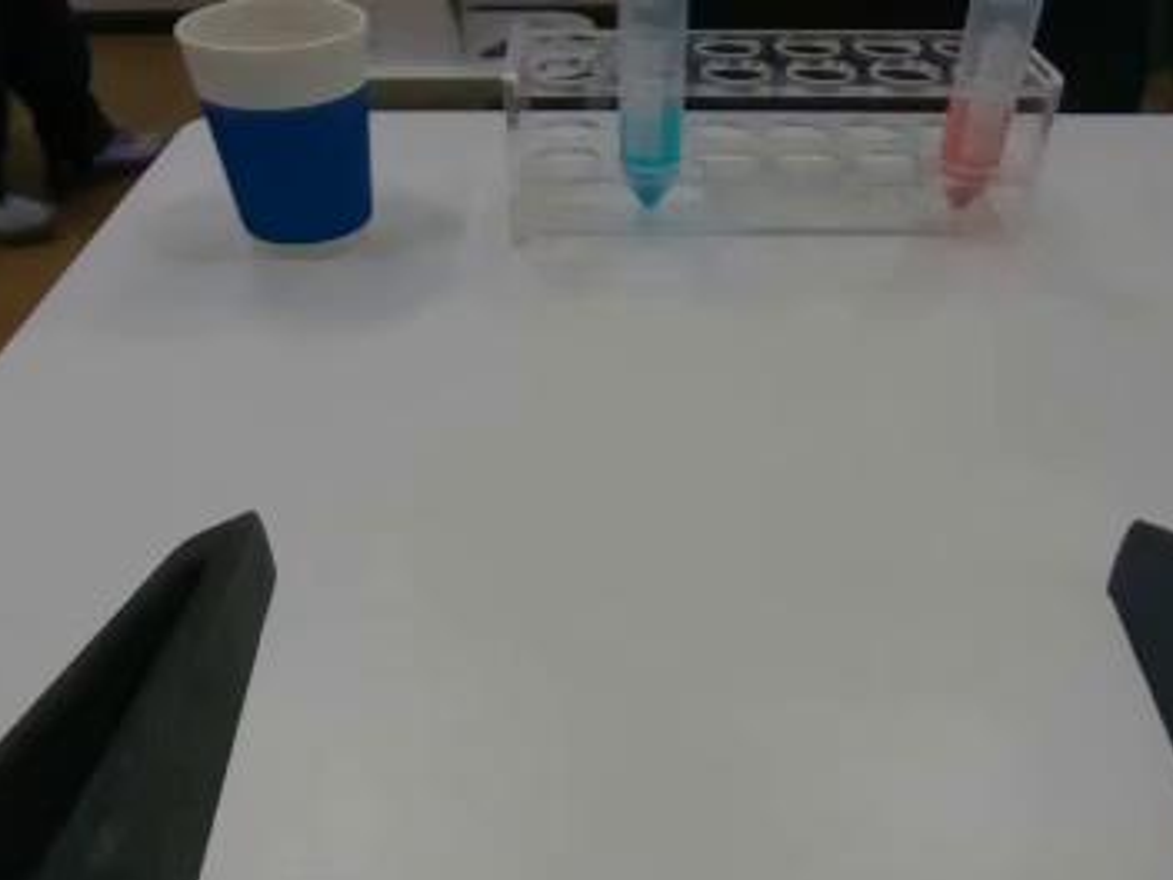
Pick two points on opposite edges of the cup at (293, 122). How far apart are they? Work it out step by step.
Actual span: about 6.5 cm
Edges: (208, 126), (368, 119)
Apparent span = sqrt((368 - 208)^2 + (126 - 119)^2) = 160 px
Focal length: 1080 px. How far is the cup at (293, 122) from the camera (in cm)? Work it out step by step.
Distance from the camera = focal length * actual span / apparent span = 1080 * 6.5 / 160 = 43.9 cm
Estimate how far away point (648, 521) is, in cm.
34.5
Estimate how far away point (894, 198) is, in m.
0.495
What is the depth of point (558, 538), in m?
0.339
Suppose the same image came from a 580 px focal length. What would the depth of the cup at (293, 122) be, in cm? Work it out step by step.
Distance from the camera = focal length * actual span / apparent span = 580 * 6.5 / 160 = 23.6 cm
